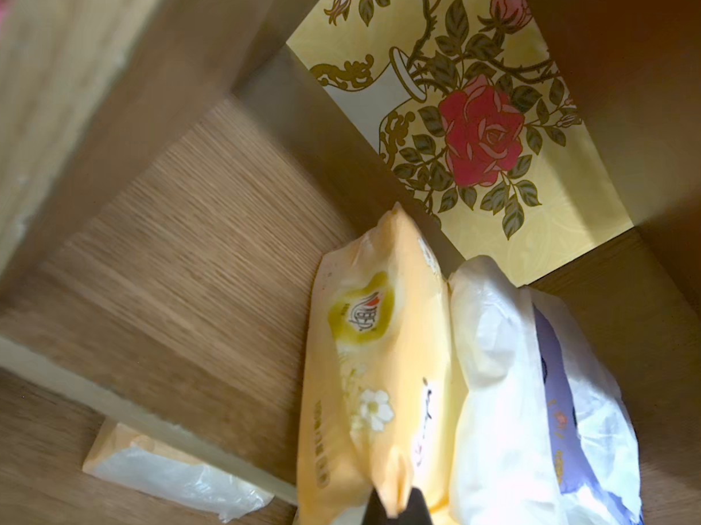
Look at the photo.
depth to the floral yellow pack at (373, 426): 9.6 cm
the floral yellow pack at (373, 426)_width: 4.8 cm
